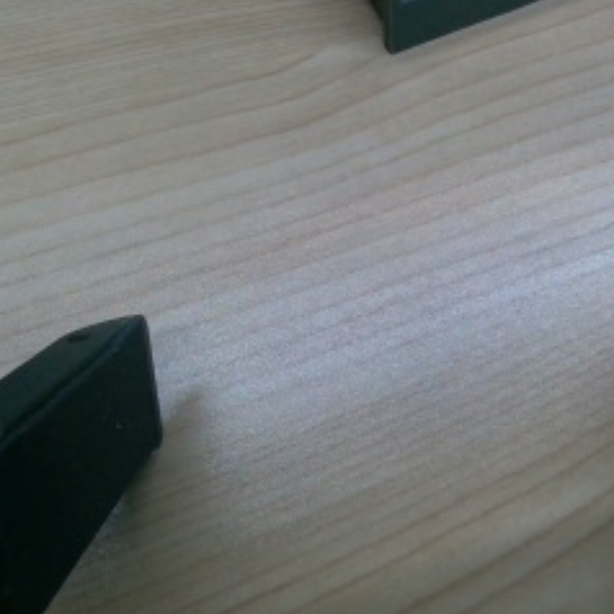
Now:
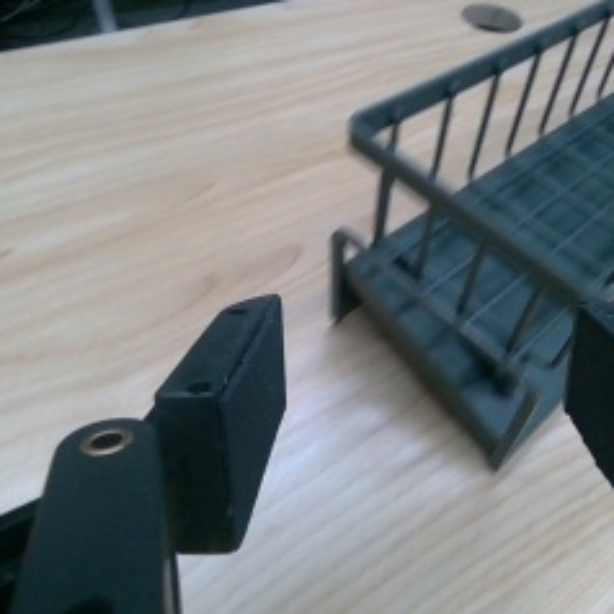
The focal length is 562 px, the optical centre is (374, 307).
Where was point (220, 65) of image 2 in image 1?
out of view
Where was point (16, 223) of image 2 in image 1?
out of view
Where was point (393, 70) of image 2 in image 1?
out of view
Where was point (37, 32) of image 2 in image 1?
out of view
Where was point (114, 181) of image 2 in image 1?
out of view
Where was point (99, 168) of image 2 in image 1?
out of view
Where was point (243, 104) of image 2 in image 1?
out of view
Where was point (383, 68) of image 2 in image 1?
out of view
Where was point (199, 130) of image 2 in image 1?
out of view
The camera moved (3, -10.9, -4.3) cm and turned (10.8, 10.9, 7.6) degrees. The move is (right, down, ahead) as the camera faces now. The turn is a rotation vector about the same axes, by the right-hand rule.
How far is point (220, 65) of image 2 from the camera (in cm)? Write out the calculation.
Same point in image 1: out of view, so can't triangulate
Estimated depth ~ 36.6 cm
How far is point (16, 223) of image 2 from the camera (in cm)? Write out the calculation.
Same point in image 1: out of view, so can't triangulate
Estimated depth ~ 26.6 cm
